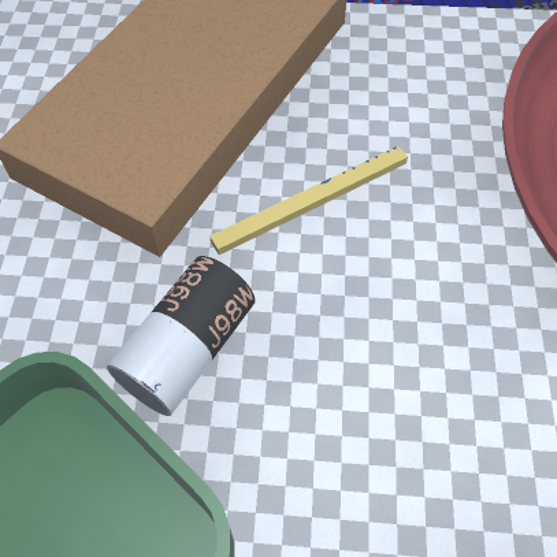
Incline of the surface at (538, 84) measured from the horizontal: 28 deg
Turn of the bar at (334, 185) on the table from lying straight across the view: 30 deg
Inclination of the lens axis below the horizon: 60 deg
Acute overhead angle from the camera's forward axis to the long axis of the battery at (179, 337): 33 deg
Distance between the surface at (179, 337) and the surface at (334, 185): 12.0 centimeters
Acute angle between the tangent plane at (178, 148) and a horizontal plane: 0 deg
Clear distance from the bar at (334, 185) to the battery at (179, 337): 1.8 centimeters
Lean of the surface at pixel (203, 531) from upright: 90 deg
